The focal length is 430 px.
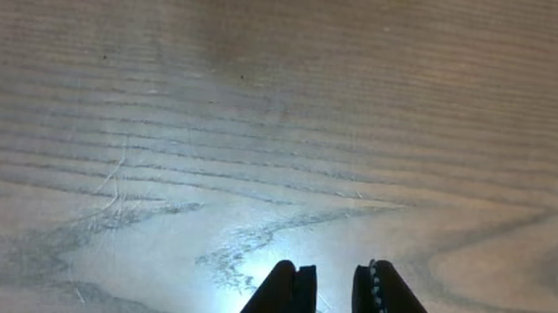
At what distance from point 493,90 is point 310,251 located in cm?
13.9

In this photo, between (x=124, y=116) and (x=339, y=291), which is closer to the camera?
(x=124, y=116)

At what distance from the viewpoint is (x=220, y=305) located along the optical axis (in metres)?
0.246

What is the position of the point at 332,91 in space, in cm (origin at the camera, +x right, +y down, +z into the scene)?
(2.8, -3.4, 22.1)

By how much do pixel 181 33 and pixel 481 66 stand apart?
0.524 feet

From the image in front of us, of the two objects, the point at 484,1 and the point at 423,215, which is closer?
the point at 484,1

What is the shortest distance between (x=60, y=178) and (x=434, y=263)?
0.208m

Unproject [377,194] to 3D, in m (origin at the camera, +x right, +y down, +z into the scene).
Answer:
(0.056, 0.022, 0.239)

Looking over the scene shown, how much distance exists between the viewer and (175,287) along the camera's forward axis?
24.0 cm

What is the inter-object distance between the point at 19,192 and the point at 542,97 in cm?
28.2

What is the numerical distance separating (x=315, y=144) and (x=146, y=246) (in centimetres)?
10.1

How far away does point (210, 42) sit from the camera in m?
0.209

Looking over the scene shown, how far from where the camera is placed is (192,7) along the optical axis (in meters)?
0.203

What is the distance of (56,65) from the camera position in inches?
8.06

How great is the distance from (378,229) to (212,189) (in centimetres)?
9.6

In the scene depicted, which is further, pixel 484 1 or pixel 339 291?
pixel 339 291

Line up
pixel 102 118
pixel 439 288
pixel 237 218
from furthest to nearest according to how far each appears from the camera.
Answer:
pixel 439 288, pixel 237 218, pixel 102 118

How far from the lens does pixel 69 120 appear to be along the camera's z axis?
21.2 centimetres

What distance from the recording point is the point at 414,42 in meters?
0.218

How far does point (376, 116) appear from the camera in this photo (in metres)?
0.227

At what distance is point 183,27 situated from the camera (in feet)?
0.674

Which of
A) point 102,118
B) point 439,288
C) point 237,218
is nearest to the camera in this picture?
point 102,118

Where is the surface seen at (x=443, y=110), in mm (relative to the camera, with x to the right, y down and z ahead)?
(92, -26, 230)
